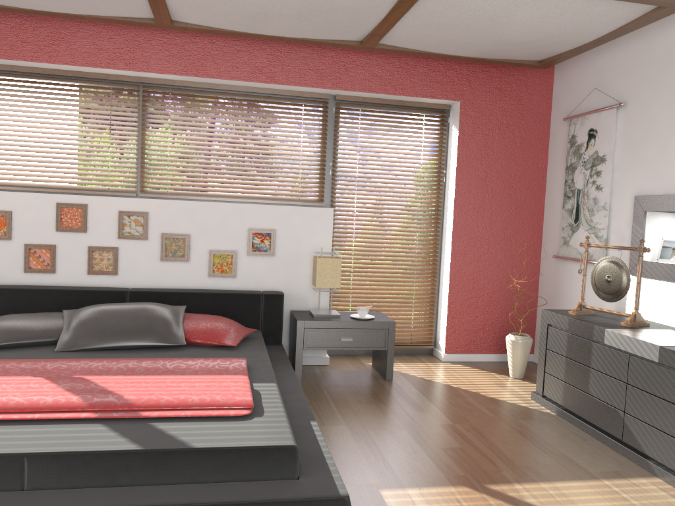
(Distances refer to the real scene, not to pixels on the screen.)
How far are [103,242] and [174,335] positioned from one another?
42.6 inches

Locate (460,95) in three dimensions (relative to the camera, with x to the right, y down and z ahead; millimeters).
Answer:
(977, -1255, 4645)

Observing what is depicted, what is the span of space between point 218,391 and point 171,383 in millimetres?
239

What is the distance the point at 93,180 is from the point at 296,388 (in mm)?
2369

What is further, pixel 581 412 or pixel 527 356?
pixel 527 356

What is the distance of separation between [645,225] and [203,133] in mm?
3157

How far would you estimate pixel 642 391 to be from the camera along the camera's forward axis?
2.89 meters

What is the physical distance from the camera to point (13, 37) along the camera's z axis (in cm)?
400

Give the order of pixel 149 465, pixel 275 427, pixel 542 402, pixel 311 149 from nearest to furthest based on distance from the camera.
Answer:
pixel 149 465, pixel 275 427, pixel 542 402, pixel 311 149

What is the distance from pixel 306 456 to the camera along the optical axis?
2.33 meters

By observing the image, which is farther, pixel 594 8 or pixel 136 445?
pixel 594 8

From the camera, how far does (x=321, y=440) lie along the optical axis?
250 centimetres

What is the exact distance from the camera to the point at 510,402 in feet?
12.4

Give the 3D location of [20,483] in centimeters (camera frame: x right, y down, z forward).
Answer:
(-106, 77, 195)

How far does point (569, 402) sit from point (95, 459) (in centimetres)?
267

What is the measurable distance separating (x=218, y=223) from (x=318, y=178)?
2.95 ft

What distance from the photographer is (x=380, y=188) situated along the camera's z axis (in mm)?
4821

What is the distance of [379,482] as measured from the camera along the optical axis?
2.55m

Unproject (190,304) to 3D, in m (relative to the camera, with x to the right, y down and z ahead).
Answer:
(-1.02, 0.36, 4.08)

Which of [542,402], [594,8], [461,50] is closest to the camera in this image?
[594,8]

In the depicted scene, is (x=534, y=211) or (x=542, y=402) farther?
(x=534, y=211)

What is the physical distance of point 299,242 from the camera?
14.4 feet

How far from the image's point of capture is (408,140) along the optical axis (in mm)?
4776
